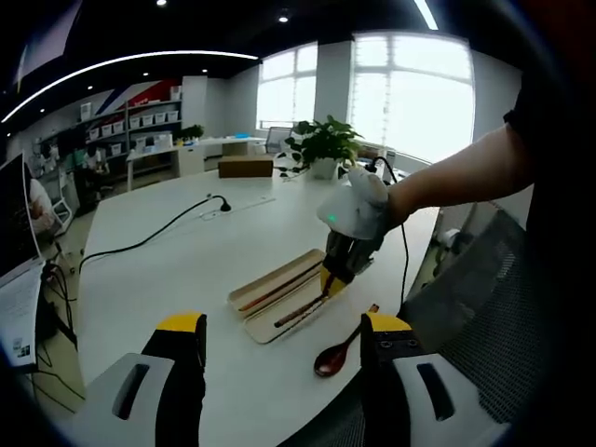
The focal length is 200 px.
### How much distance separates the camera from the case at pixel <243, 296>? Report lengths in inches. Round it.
13 inches

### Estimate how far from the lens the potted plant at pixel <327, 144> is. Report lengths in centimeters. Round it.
99 centimeters

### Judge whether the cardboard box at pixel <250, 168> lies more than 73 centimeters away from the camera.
Yes

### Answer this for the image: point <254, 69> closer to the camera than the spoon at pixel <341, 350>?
No

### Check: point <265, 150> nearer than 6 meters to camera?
Yes

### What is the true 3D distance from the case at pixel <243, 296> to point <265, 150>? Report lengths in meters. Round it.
3.18 meters

